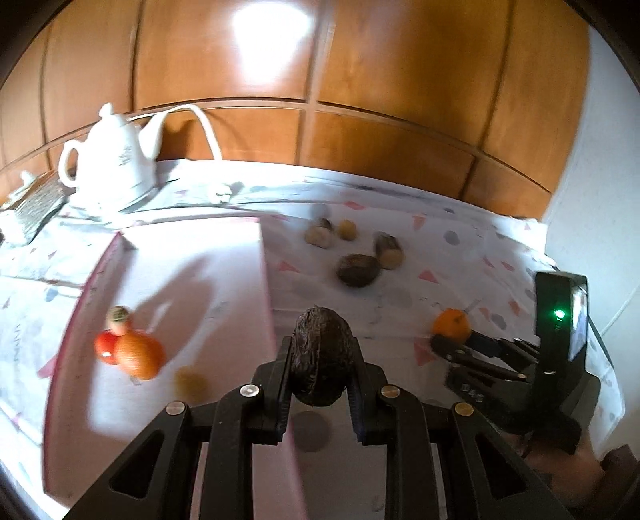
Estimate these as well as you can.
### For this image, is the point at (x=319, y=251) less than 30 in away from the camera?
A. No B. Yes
B.

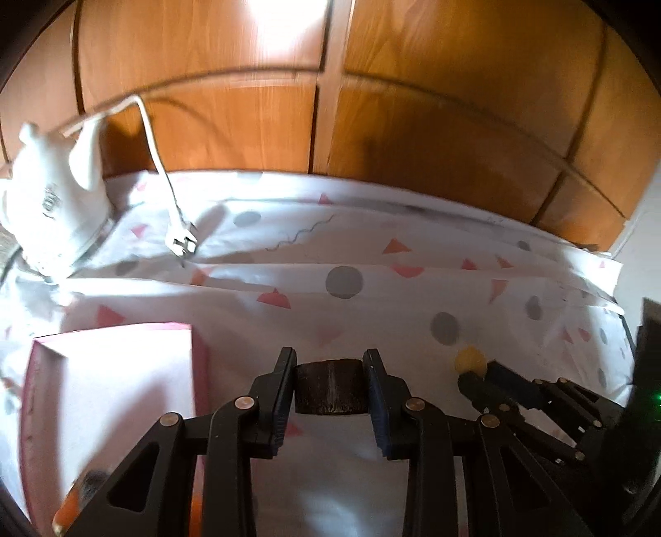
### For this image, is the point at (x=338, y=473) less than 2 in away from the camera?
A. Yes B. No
B.

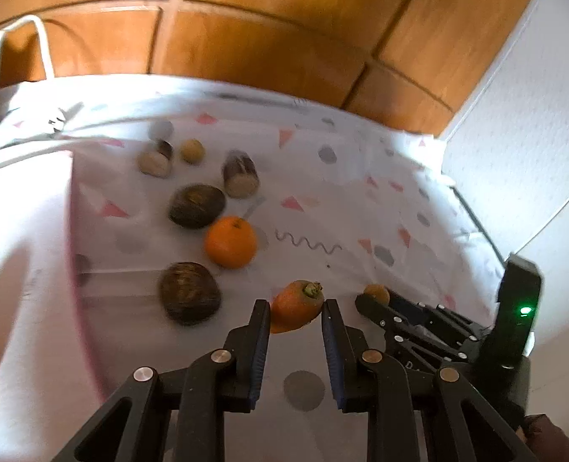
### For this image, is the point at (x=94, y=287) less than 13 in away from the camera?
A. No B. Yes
B.

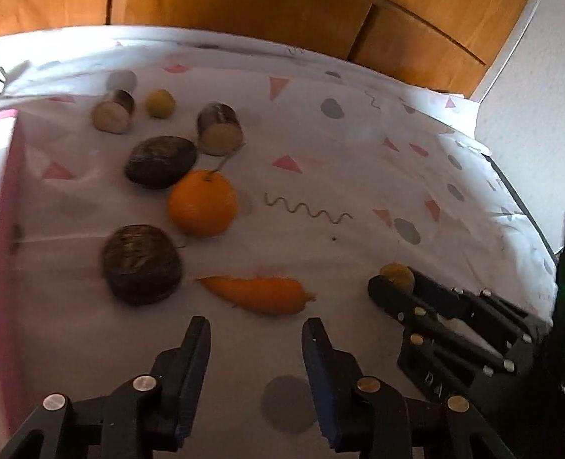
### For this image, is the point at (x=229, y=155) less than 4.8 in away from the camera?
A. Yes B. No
B.

